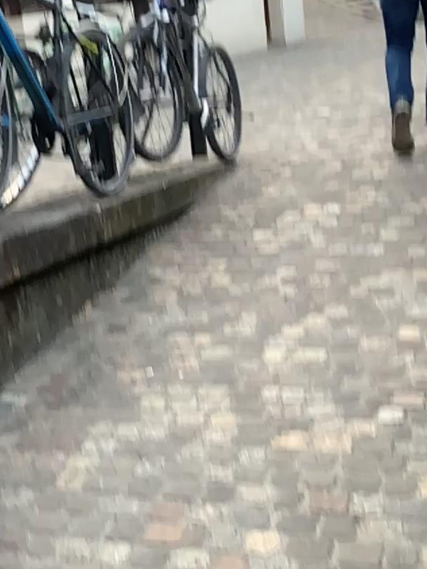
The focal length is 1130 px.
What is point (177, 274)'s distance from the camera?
4548 millimetres

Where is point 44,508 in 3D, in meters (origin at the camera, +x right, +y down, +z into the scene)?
(-0.43, 0.57, 2.87)

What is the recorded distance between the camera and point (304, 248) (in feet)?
15.5

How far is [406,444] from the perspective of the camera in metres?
3.01

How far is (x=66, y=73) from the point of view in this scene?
474 centimetres

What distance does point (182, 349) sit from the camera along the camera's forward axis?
3.81m

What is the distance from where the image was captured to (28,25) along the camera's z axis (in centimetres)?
430

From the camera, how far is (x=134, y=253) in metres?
4.86

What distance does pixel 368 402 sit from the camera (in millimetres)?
3276

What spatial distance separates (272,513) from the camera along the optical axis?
2752mm
